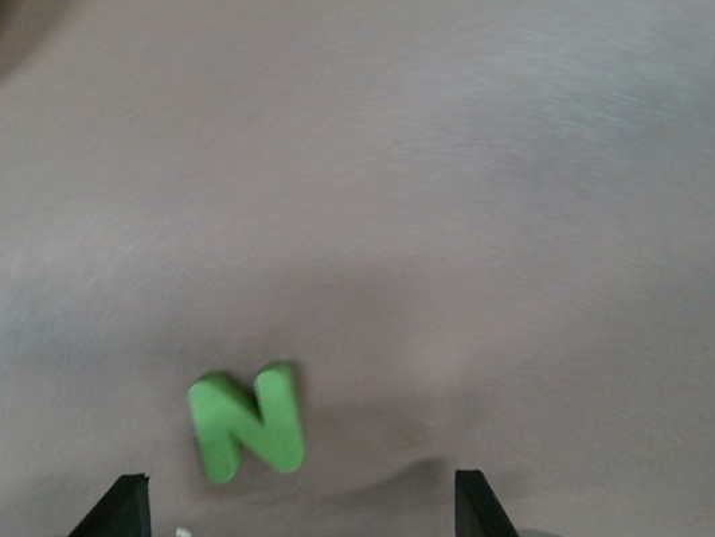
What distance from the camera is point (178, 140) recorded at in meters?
0.151

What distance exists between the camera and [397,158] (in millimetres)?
151

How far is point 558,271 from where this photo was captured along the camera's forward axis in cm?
15.4

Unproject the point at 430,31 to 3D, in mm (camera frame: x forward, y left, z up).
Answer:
(148, -20, 66)

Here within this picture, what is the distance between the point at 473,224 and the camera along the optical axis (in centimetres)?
15.3

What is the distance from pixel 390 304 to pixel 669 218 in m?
0.084

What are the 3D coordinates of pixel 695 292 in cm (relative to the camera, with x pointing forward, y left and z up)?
(15.4, -9.8, -0.7)

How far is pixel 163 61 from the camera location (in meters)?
0.149

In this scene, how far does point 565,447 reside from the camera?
15.8 centimetres

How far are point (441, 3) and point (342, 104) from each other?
3.8cm

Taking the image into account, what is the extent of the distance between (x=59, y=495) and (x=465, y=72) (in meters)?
0.181

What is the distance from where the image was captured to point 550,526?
0.528 ft

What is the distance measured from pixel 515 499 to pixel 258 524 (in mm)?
81

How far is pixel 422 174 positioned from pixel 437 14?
0.044 meters

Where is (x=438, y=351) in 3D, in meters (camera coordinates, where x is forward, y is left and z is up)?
(0.156, -0.024, -0.025)

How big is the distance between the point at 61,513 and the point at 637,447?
184 mm

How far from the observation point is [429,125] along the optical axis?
150mm

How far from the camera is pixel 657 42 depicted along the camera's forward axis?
5.83 inches
